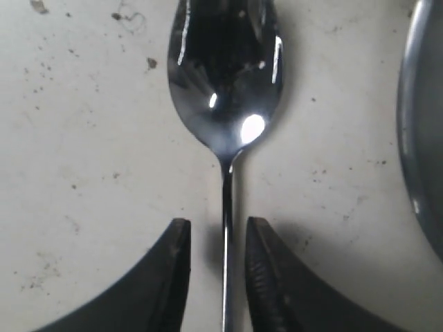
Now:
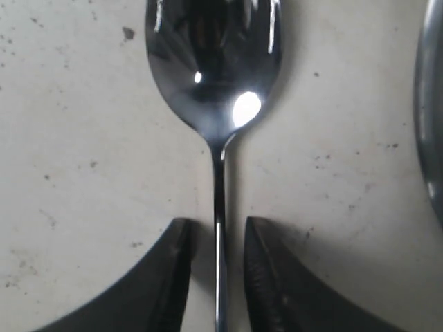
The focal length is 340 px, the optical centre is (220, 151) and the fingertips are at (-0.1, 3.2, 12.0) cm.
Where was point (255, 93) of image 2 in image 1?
[260, 115]
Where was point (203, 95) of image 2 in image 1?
[215, 117]
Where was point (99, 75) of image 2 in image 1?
[125, 98]
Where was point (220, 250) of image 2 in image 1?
[227, 254]
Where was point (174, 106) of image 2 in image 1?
[189, 126]
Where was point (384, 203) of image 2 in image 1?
[375, 213]
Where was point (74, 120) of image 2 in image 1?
[100, 137]
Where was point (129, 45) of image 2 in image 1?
[152, 73]
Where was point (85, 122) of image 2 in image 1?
[110, 138]
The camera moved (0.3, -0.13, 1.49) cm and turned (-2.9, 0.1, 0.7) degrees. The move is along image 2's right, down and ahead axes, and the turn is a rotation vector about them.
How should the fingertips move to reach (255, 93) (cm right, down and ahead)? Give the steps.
Same point in image 1: (260, 115)
Lens distortion: small
Without the rotation = (260, 115) rotated by (2.9, -0.1, -0.7) degrees = (259, 97)
Parallax in x = 259 - 255 = 4 px, too small to triangulate
Depth by eye ≈ 10.1 cm
Right of the camera = (x - centre x) · depth / focal length = (255 - 220) · 10.1 / 340 = 1.0 cm
Down from the camera = (y - centre y) · depth / focal length = (93 - 151) · 10.1 / 340 = -1.7 cm
From the fingertips = (right, down, depth) - fingertips = (1.0, -1.7, 10.1) - (-0.1, 3.2, 12.0) = (1.1, -4.9, -1.9) cm
If I closed now, would that point be between the fingertips? no
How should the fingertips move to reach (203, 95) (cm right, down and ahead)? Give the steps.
Same point in image 1: (215, 117)
Lens distortion: small
Without the rotation = (215, 117) rotated by (2.9, -0.1, -0.7) degrees = (214, 100)
Parallax in x = 214 - 203 = 11 px
Pixels from centre = 214 - 220 = -6 px
Depth = (focal length · move right - pixels from centre · move ahead) / parallax = (340 · 0.3 - (-6) · 1.49) / 11 = (102 - (-8.94)) / 11 = 110.94 / 11 = 10.1 cm
Right of the camera = (x - centre x) · depth / focal length = (203 - 220) · 10.1 / 340 = -0.5 cm
Down from the camera = (y - centre y) · depth / focal length = (95 - 151) · 10.1 / 340 = -1.7 cm
From the fingertips = (right, down, depth) - fingertips = (-0.5, -1.7, 10.1) - (-0.1, 3.2, 12.0) = (-0.4, -4.9, -1.9) cm
If I closed now, would that point be between the fingertips? no
